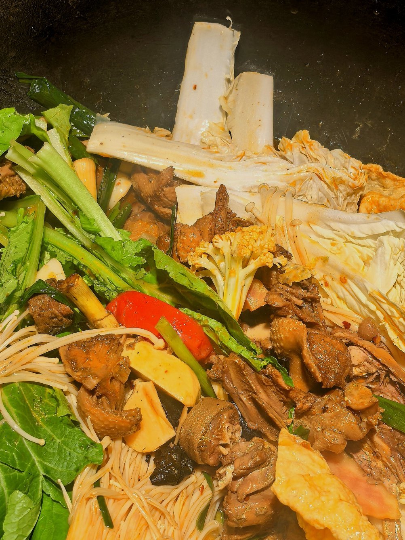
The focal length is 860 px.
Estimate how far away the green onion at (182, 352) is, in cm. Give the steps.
Edges: (159, 318), (214, 397)
Actual size ≈ 5.7 cm
Apparent size = √((214 − 159)² + (397 − 318)²) = 96 px
Distance = focal length × actual size ÷ apparent size = 860 × 5.7 ÷ 96 = 51.1 cm
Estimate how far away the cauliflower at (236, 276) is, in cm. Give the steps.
Edges: (214, 285), (274, 233)
Actual size ≈ 4.3 cm
Apparent size = √((274 − 214)² + (285 − 233)²) = 79 px
Distance = focal length × actual size ÷ apparent size = 860 × 4.3 ÷ 79 = 46.8 cm
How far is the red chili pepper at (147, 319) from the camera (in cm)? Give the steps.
Edges: (109, 302), (213, 349)
Actual size ≈ 6.9 cm
Apparent size = √((213 − 109)² + (349 − 302)²) = 114 px
Distance = focal length × actual size ÷ apparent size = 860 × 6.9 ÷ 114 = 52.1 cm
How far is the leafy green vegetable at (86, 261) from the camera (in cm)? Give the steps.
Edges: (45, 227), (118, 293)
Actual size ≈ 5.5 cm
Apparent size = √((118 − 45)² + (293 − 227)²) = 98 px
Distance = focal length × actual size ÷ apparent size = 860 × 5.5 ÷ 98 = 48.3 cm
